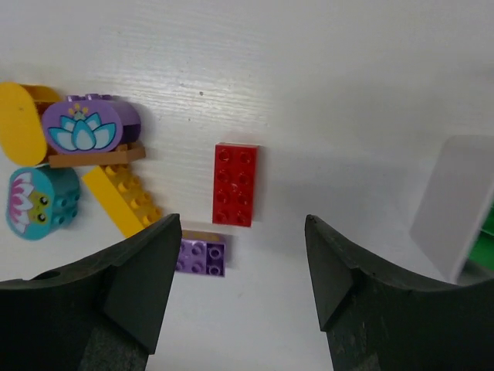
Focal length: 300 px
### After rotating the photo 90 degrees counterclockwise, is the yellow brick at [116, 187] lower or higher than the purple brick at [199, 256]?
Lower

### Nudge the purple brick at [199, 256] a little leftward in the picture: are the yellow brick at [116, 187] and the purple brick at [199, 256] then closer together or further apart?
Closer together

